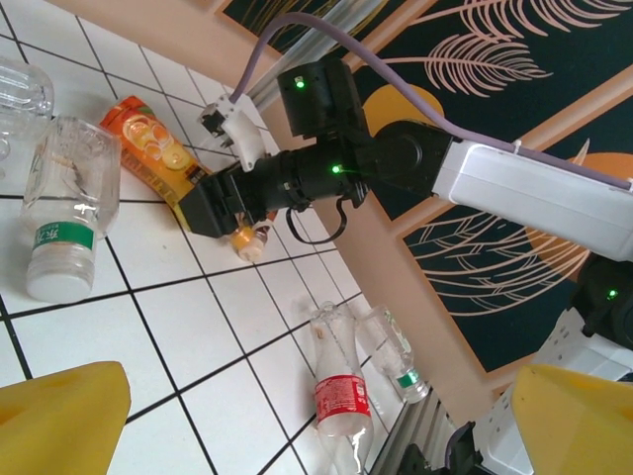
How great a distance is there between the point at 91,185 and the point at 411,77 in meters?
0.653

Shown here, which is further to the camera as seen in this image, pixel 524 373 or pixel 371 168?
pixel 371 168

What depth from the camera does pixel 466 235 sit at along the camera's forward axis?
752 millimetres

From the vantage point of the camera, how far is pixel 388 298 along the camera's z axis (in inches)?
32.24

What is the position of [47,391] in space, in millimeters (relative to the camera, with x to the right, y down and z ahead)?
(-51, 29, 75)

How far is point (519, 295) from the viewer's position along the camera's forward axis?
0.719 m

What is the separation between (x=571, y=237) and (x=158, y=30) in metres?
0.638

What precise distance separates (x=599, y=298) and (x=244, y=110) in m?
0.689

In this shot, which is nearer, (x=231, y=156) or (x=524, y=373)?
(x=524, y=373)

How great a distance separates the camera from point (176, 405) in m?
0.327

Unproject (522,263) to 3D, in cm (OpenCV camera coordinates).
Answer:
(38.2, 4.4, 71.4)

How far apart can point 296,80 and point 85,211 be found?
8.19 inches

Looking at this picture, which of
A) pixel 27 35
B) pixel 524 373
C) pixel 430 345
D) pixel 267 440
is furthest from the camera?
pixel 430 345

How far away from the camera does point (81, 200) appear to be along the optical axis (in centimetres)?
30.1

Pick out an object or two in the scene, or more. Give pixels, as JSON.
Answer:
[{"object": "green-labelled clear bottle", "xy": [64, 208]}]

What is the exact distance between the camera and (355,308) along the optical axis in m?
0.712

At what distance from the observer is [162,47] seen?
2.108 ft

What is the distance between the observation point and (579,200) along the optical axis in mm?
316
